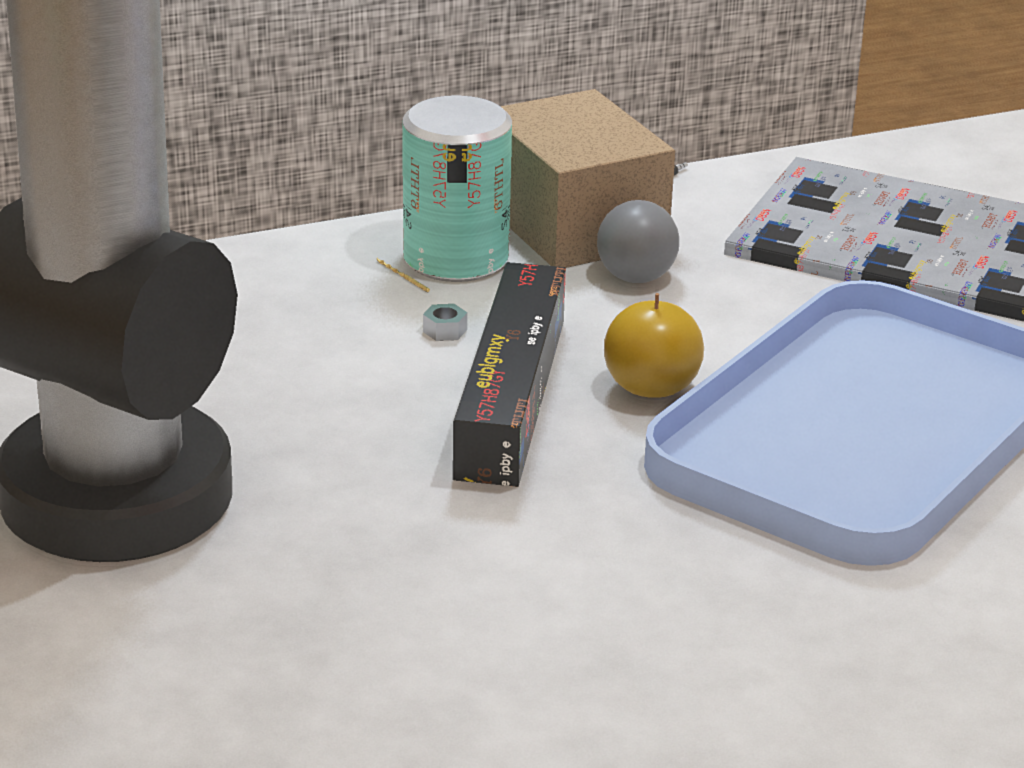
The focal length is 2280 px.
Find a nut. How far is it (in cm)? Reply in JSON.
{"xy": [444, 322], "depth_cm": 149.1}
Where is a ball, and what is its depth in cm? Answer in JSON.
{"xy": [638, 241], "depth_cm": 153.7}
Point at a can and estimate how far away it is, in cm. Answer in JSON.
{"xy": [456, 188], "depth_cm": 152.8}
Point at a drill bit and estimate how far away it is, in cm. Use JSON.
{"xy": [405, 276], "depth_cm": 156.9}
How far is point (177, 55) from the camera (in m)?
1.898
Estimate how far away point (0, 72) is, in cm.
184.5
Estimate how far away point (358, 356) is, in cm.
147.8
